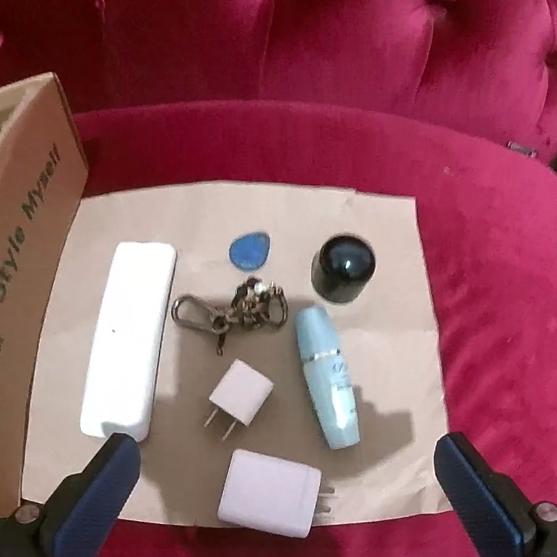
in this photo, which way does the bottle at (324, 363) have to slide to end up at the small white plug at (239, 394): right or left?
left
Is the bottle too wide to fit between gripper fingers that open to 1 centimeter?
yes
